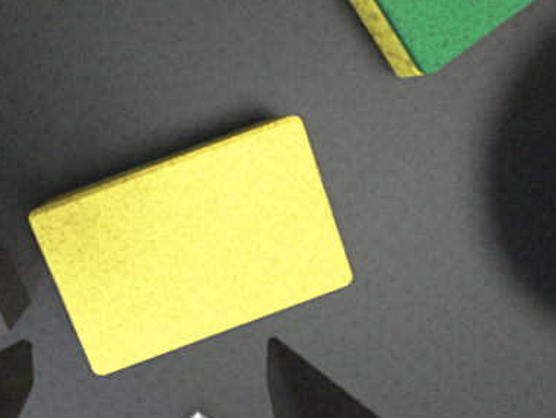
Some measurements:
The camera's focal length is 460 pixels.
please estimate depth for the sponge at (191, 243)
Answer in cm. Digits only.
18.0
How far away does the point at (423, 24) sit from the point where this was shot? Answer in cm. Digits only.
18.6
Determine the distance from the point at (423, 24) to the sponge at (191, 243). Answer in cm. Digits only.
12.4
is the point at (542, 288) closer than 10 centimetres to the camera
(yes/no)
No.
